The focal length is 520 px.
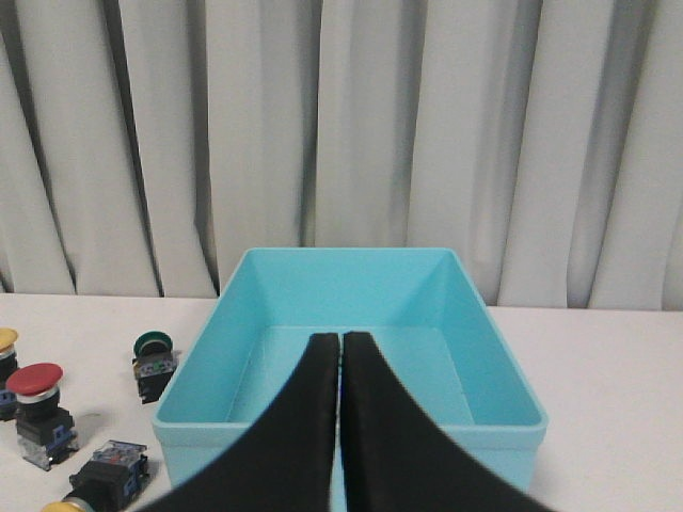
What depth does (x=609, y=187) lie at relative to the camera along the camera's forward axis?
24.74 inches

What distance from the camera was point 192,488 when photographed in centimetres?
6.0

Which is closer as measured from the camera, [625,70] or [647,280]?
[625,70]

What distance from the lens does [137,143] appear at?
2.073 feet

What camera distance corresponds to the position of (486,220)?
0.653m

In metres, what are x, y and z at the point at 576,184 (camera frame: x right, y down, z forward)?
(0.273, -0.068, 0.605)

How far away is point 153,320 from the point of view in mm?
651

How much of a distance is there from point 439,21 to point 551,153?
0.628 ft

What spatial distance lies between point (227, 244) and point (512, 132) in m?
0.370

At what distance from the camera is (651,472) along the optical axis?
0.416m

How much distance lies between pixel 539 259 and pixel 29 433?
56.0cm

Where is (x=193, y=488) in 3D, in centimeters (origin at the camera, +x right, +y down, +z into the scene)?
(-1.6, 2.8, 6.0)

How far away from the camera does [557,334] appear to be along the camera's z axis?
0.616 meters

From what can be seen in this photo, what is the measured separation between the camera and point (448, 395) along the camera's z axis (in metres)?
0.503

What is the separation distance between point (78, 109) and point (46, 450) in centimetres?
37.0

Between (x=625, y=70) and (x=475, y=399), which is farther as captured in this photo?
(x=625, y=70)

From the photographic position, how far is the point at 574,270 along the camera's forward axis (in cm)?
67.6

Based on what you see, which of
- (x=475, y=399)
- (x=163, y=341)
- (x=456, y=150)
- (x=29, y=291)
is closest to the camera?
(x=475, y=399)

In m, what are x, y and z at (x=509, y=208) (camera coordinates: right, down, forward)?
(0.210, -0.043, 0.647)

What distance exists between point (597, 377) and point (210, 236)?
1.552 ft

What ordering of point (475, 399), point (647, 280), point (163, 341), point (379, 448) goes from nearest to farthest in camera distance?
1. point (379, 448)
2. point (475, 399)
3. point (163, 341)
4. point (647, 280)

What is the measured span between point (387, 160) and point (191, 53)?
0.251 meters

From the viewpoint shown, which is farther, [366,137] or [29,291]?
[29,291]
